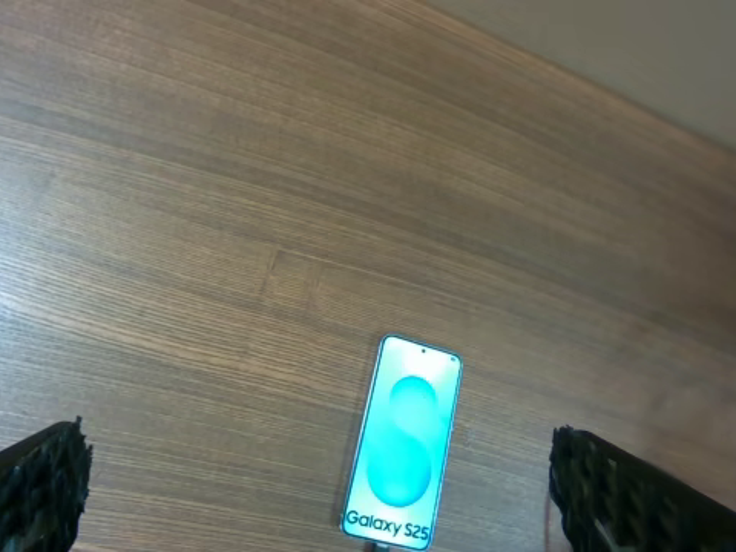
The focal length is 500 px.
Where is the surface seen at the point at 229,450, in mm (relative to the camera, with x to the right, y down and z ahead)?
(-96, 120, 335)

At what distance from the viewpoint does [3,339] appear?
299 millimetres

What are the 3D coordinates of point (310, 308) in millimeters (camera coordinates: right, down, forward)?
(-45, 25, 379)

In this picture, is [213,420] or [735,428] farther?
[735,428]

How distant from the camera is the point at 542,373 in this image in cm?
44.0

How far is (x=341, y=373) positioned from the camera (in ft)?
1.23

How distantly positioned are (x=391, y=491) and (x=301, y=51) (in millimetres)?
365

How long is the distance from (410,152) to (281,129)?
116 millimetres

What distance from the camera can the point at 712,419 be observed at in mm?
498

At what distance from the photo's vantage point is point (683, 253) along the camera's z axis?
53.7 cm

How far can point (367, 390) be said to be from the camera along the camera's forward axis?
38.0 centimetres

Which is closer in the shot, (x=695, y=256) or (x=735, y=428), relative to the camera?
(x=735, y=428)

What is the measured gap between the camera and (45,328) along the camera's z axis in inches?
12.18

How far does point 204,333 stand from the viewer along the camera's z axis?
34.6 cm

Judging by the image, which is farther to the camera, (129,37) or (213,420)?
(129,37)

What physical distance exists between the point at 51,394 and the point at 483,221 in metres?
0.36

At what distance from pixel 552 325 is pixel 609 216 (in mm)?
139

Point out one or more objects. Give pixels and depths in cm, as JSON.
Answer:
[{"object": "phone", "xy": [404, 442], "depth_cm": 37.3}]
